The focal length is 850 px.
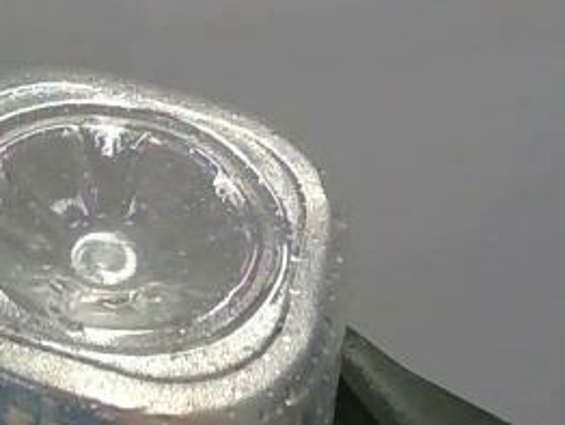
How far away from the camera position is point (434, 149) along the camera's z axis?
0.563 m

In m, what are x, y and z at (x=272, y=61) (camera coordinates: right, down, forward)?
(-0.008, -0.100, 0.572)

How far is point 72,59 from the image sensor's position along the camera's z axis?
583mm

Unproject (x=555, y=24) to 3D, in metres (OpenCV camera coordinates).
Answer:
(0.159, -0.111, 0.542)

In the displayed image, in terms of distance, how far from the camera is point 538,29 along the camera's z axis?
54.4 cm

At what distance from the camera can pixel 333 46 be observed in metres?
0.564

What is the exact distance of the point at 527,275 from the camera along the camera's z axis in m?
0.568

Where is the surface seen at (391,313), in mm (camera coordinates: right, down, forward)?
(70, 68, 587)

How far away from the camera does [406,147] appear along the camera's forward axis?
22.24 inches

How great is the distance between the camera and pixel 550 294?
0.568 m

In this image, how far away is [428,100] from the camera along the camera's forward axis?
0.558 metres

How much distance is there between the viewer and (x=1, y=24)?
57.9 cm
